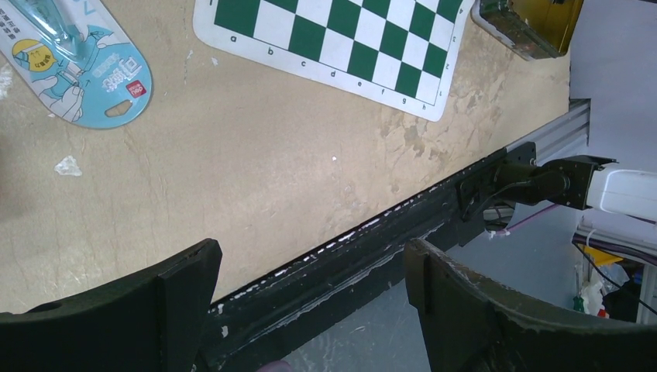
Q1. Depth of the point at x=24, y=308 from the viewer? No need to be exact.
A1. 28 cm

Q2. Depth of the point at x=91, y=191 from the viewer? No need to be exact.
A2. 28 cm

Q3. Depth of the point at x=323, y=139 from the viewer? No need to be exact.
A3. 39 cm

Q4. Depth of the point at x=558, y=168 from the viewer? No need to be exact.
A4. 45 cm

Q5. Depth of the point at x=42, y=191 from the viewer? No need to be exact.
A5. 27 cm

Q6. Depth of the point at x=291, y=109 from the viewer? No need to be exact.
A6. 36 cm

